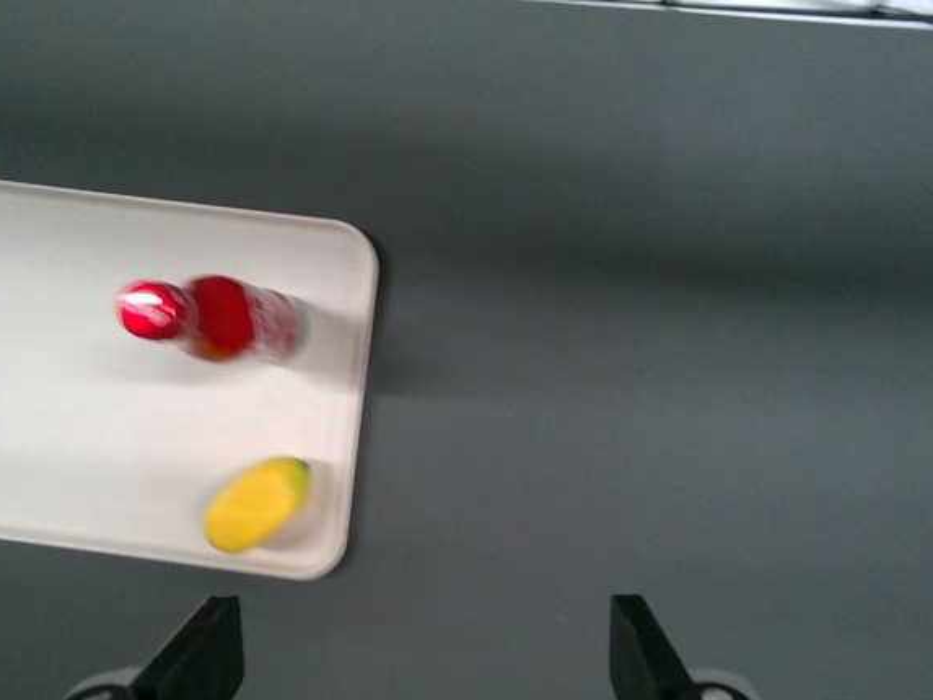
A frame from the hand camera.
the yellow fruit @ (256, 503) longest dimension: 83 millimetres
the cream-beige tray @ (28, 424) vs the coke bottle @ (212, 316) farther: The cream-beige tray
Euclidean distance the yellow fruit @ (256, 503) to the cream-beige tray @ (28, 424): 202 millimetres
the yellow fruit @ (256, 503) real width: 46 millimetres
